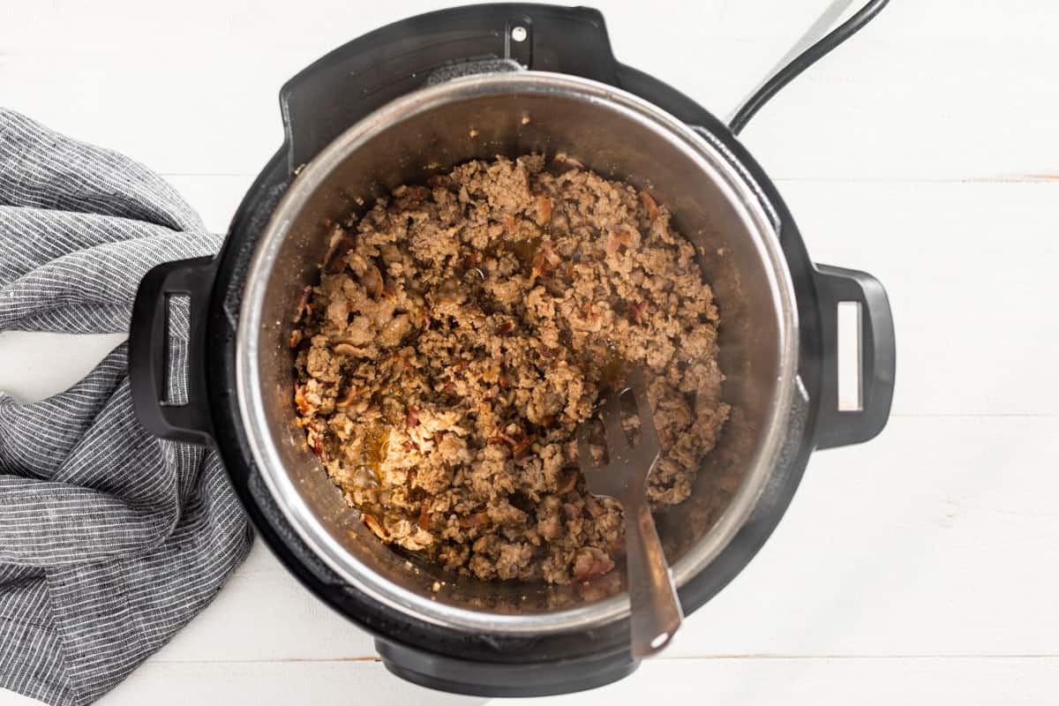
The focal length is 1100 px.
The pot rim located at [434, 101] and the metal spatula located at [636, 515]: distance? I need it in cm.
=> 19.3 cm
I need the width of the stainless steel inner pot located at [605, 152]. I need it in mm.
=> 238 mm
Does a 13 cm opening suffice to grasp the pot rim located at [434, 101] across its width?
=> No
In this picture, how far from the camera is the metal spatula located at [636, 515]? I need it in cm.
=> 46.8 cm
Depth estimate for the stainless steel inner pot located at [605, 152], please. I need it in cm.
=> 49.7 cm
